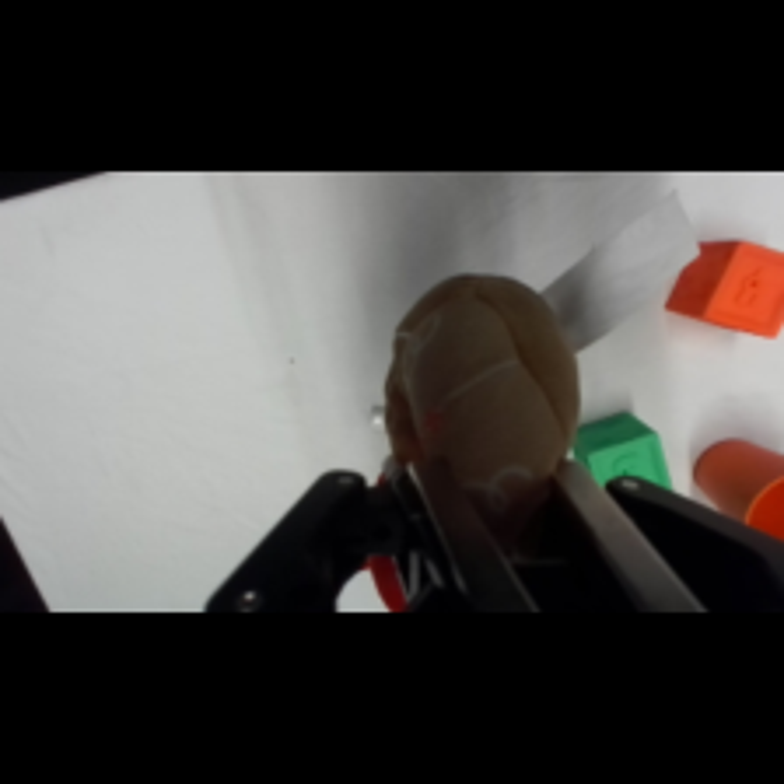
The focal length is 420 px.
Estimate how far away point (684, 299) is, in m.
0.34
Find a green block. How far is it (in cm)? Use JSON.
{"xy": [614, 446], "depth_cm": 34.2}
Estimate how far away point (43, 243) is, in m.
0.37
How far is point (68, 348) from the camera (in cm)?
39.9
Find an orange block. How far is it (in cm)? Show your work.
Location: (740, 288)
Edges: (722, 322), (742, 244)
Size in the image = √((742 - 722)² + (322 - 244)²) = 81 px
True size ≈ 5.4 cm
Distance from the camera = focal length · true size / size in the image = 420 · 5.4 / 81 = 28.0 cm
